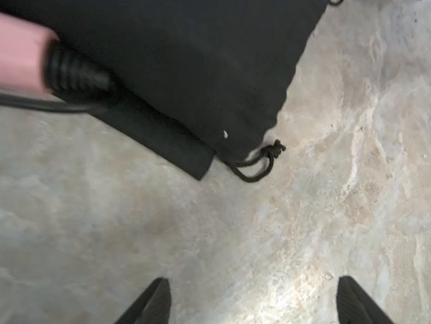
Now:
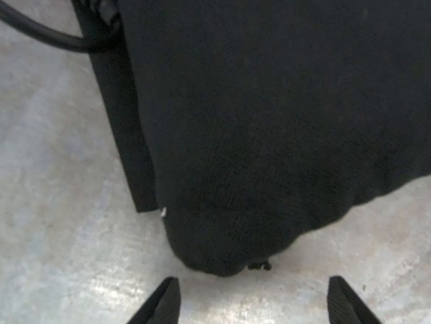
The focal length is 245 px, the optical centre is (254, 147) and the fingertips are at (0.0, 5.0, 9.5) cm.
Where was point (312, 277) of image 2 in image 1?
[306, 140]
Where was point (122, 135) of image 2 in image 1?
[163, 141]
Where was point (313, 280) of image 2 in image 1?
[308, 141]
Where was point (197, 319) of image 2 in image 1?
[273, 208]
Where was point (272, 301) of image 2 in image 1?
[299, 168]
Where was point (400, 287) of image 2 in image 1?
[346, 111]
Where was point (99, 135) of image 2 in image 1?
[142, 160]
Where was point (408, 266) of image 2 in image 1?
[341, 98]
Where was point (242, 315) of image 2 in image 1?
[291, 187]
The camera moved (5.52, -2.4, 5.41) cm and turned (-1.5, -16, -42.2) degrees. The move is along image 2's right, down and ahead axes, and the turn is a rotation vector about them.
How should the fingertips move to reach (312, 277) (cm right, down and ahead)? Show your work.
Match in image 1: (306, 140)
Lens distortion: small, but non-square pixels can throw off triangulation
Estimated depth: about 12.8 cm
Right of the camera: about 3.0 cm
Down from the camera: about 6.3 cm
Offset = (right, down, depth) - fingertips = (3.0, 6.3, 12.8) - (0.0, 5.0, 9.5) = (3.0, 1.3, 3.3) cm
Between the fingers? no
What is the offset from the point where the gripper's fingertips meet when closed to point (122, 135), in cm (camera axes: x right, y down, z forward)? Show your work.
Match in image 1: (163, 141)
Lens distortion: small
Without the rotation = (163, 141) rotated by (1.5, 16, 42.2) degrees = (257, 102)
Shift in x = 257 - 122 = 135 px
Pixels from centre = 257 - 254 = 3 px
Depth = (focal length * move right - pixels from centre * move ahead) / shift = (245 * 5.52 - 3 * 5.41) / 135 = (1352.4 - 16.23) / 135 = 1336.17 / 135 = 9.9 cm
Right of the camera = (x - centre x) * depth / focal length = (122 - 254) * 9.9 / 245 = -5.3 cm
Down from the camera = (y - centre y) * depth / focal length = (135 - 147) * 9.9 / 245 = -0.5 cm
Offset = (right, down, depth) - fingertips = (-5.3, -0.5, 9.9) - (0.0, 5.0, 9.5) = (-5.3, -5.5, 0.4) cm
Between the fingers? no
